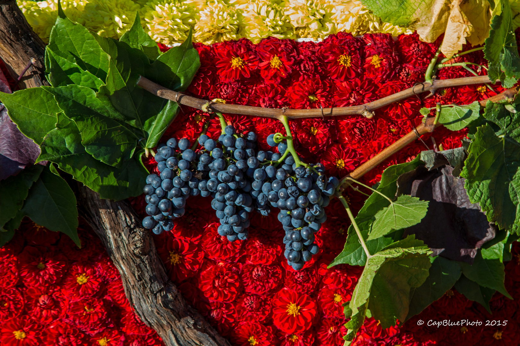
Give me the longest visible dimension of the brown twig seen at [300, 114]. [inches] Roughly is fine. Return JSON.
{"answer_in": 15}
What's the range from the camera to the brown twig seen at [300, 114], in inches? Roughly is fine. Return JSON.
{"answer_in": 19}
